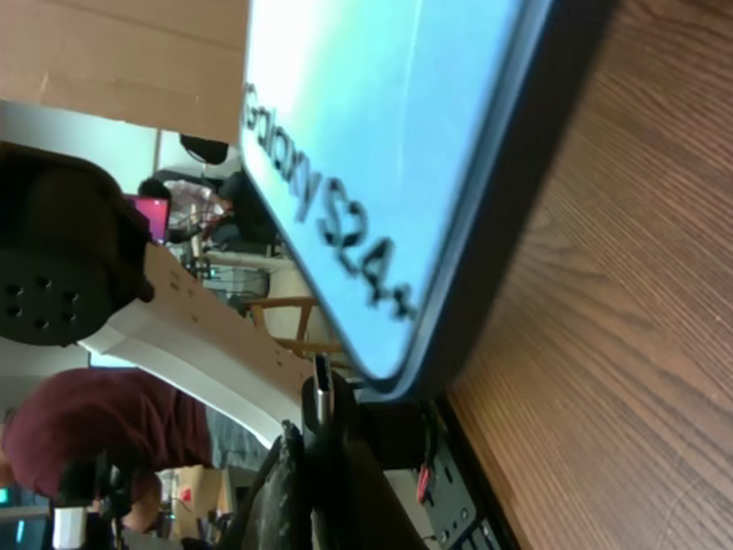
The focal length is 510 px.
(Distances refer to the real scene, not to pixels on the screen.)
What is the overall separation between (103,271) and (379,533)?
21.8 centimetres

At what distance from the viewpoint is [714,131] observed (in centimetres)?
29.6

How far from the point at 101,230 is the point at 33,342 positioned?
6.5cm

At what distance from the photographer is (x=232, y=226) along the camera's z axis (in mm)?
3503

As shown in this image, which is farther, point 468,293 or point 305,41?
point 305,41

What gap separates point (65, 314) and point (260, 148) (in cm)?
20.4

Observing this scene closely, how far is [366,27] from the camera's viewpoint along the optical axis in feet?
0.182

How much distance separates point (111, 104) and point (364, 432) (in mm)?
604

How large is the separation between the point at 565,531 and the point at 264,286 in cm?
310.1

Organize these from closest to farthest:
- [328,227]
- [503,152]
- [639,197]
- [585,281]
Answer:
[503,152], [328,227], [639,197], [585,281]

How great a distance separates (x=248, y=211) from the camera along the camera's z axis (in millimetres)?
3554

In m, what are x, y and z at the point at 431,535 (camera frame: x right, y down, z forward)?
(0.059, 0.240, 0.472)

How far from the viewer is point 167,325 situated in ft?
0.950

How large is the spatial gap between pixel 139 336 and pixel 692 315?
315 millimetres

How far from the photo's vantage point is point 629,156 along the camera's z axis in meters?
0.344

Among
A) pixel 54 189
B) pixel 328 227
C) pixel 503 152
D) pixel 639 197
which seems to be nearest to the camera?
pixel 503 152

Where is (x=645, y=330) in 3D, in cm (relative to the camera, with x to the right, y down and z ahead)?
(17.2, 3.4, 32.4)

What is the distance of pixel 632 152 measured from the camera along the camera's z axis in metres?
0.343

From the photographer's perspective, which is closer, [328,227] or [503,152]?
[503,152]

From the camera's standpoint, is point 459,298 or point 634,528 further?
point 634,528

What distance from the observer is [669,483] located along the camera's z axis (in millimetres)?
301

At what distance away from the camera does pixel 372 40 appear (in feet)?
0.178

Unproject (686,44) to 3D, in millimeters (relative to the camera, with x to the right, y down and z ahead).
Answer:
(191, -138, 315)
